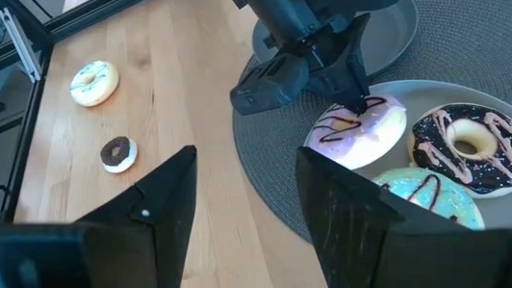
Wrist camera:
**Question:** If the light grey plate at column 390, row 31 had to be moved to sit on the centre marker, should it go left or right?
**Answer:** left

**Question:** When adding a border on one side to centre the light grey plate at column 390, row 31, which side is left without a border, right or left?
**Answer:** left

